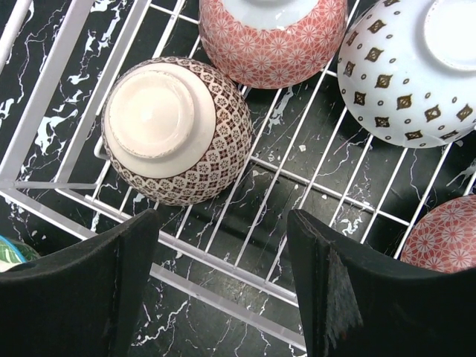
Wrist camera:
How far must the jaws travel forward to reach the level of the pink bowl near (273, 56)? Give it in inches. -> 4.1
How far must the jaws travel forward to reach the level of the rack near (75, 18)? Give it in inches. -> 4.6
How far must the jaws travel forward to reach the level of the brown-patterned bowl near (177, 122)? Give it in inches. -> 2.2
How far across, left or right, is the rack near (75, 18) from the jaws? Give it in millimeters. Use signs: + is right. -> -94
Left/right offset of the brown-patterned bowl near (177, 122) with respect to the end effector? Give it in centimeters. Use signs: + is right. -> -2.7
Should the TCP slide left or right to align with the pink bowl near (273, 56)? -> right
